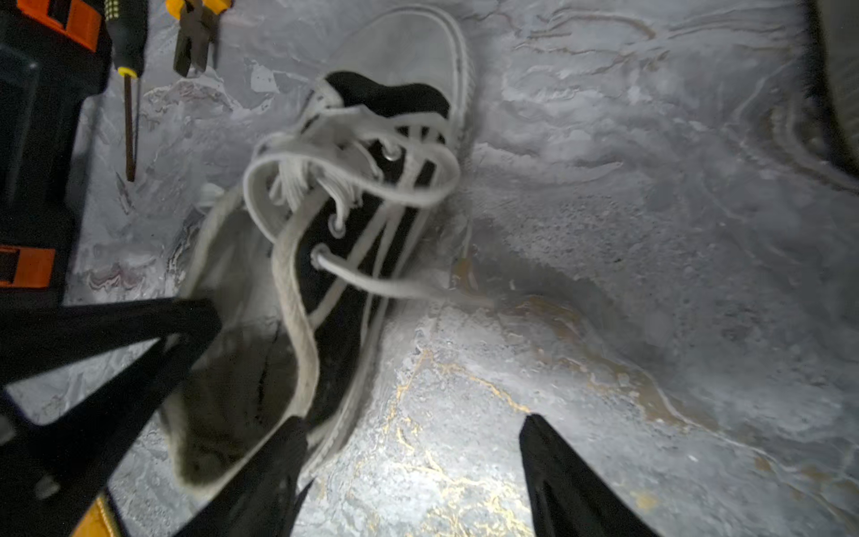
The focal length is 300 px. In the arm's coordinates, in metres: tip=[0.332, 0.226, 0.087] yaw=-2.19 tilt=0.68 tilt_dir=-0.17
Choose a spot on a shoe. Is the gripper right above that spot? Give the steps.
Shoe: pixel (341, 217)
Where the gripper would land: (464, 379)
Offset right in the picture ≈ -0.044 m
Offset up in the picture ≈ 0.075 m
Picture right, in the arm's axes = (cos(yaw), sin(yaw)) = (cos(-2.19), sin(-2.19)) = (-0.580, -0.814)
Picture up, in the arm's axes = (-sin(yaw), cos(yaw)) = (0.814, -0.580)
Move = offset right × picture right + offset up × picture up = -0.044 × (-0.580, -0.814) + 0.075 × (0.814, -0.580) = (0.087, -0.008) m
Target = tip + move = (0.332, 0.226) + (0.087, -0.008) = (0.419, 0.218) m
Length of the move = √(0.087² + (-0.008)²) = 0.087 m
Lined up (within 0.02 m)? 0.087 ≥ 0.02, so no
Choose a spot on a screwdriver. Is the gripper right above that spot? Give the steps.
Screwdriver: pixel (126, 23)
Where the gripper would land: (464, 379)
Offset right in the picture ≈ -0.317 m
Offset up in the picture ≈ 0.288 m
Picture right, in the arm's axes = (cos(yaw), sin(yaw)) = (cos(-2.19), sin(-2.19)) = (-0.580, -0.814)
Picture up, in the arm's axes = (-sin(yaw), cos(yaw)) = (0.814, -0.580)
Move = offset right × picture right + offset up × picture up = -0.317 × (-0.580, -0.814) + 0.288 × (0.814, -0.580) = (0.418, 0.091) m
Target = tip + move = (0.332, 0.226) + (0.418, 0.091) = (0.750, 0.317) m
Length of the move = √(0.418² + 0.091²) = 0.428 m
Lined up (within 0.02 m)? 0.428 ≥ 0.02, so no
